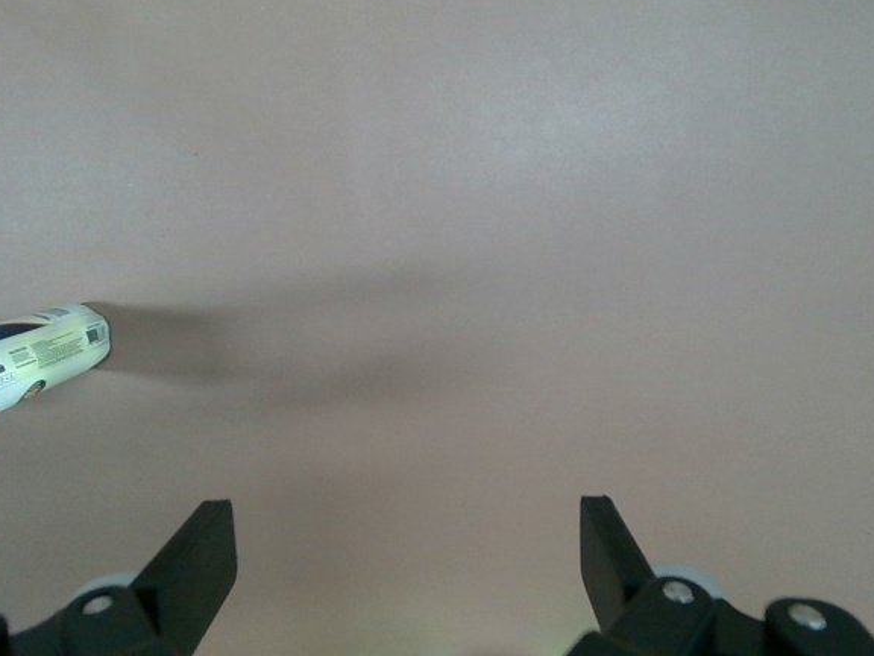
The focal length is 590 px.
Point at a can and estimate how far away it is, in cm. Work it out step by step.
Pixel: (15, 359)
Opposite edges: (9, 320), (40, 392)
Size in pixels = √((40 − 9)² + (392 − 320)²) = 78 px
True size ≈ 7.0 cm
Depth = focal length × true size ÷ size in pixels = 590 × 7.0 ÷ 78 = 52.9 cm
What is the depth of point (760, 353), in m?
0.614
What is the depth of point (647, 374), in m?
0.622
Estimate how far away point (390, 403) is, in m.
0.638
